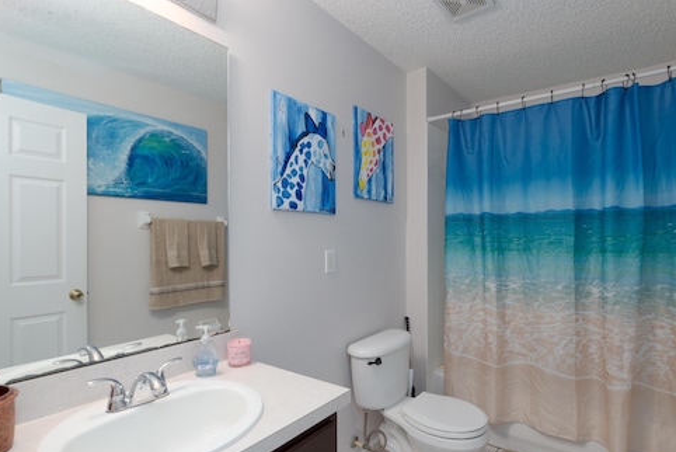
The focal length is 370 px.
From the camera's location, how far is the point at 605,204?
172 centimetres

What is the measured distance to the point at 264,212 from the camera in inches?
59.7

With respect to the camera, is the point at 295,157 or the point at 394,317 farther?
the point at 394,317

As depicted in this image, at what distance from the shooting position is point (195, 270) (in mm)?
1321

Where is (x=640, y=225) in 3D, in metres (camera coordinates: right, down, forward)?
(1.45, 0.00, 1.61)

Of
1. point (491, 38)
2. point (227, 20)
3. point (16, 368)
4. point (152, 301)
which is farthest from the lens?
point (491, 38)

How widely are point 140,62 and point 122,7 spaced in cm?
15

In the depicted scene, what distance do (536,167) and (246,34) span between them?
5.18ft

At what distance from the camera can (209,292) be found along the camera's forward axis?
1.35 metres

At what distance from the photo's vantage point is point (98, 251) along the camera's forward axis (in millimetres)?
1117

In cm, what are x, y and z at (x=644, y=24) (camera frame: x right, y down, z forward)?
(150, -98, 169)

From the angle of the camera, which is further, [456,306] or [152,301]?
[456,306]

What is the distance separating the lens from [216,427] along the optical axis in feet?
3.47

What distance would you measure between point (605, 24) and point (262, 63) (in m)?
1.65

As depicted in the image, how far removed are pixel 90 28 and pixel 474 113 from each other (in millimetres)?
1890

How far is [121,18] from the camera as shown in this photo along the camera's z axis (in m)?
1.20

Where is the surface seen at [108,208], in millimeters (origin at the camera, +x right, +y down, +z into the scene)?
(-653, -46, 1133)

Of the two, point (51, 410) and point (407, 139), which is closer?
point (51, 410)

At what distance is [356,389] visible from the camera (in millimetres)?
1826

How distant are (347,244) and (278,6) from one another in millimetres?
1090

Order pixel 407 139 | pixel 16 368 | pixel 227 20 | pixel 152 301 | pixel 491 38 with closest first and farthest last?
pixel 16 368, pixel 152 301, pixel 227 20, pixel 491 38, pixel 407 139

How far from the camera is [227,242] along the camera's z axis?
1392 millimetres

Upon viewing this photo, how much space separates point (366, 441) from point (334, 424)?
1073 millimetres
